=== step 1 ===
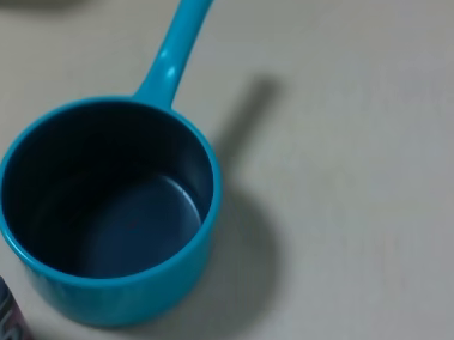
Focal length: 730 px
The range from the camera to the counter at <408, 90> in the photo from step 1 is 49.2 centimetres.
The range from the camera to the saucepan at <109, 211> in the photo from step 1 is 42.8 centimetres.
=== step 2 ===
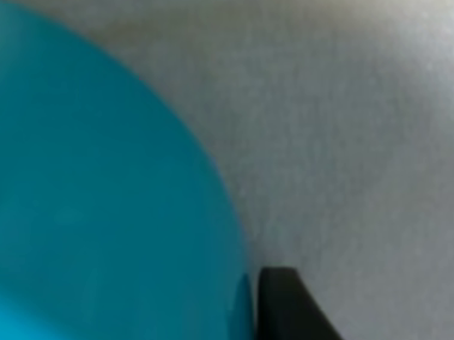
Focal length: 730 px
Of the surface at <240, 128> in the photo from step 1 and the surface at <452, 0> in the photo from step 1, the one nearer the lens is the surface at <240, 128> in the photo from step 1.
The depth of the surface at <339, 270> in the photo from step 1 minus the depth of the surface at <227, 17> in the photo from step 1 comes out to -10.7 centimetres.
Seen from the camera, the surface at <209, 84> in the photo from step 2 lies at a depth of 11.3 centimetres.
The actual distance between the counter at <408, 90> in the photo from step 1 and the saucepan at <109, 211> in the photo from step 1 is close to 21.6 centimetres.
